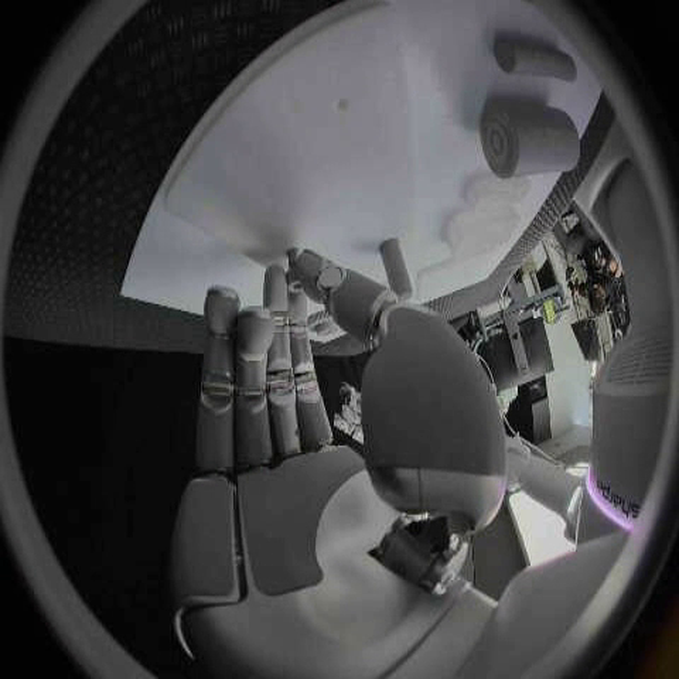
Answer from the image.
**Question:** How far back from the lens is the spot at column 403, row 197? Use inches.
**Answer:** 3.9 in

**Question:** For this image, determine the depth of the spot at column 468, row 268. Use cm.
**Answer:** 23.2 cm

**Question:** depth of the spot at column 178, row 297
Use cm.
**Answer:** 14.0 cm

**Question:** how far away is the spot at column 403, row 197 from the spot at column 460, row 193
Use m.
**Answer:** 0.054 m

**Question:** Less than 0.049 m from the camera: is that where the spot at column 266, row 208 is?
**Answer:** no

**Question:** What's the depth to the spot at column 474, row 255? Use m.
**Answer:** 0.197 m

